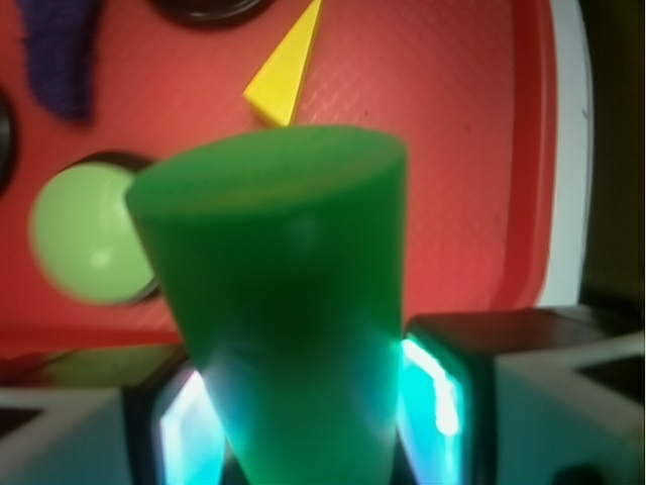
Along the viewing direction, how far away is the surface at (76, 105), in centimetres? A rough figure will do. 17
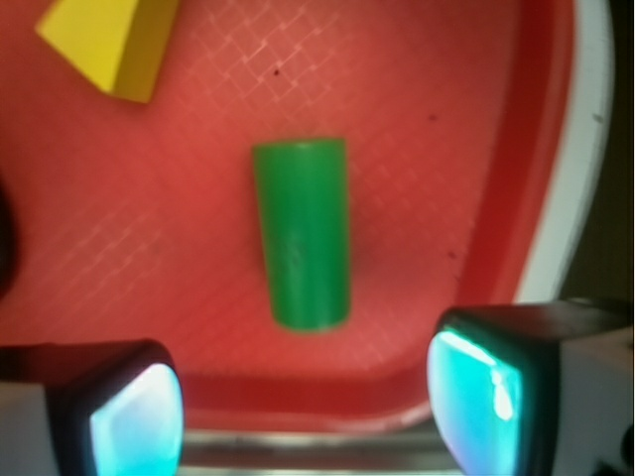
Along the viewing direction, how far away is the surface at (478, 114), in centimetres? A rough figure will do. 12
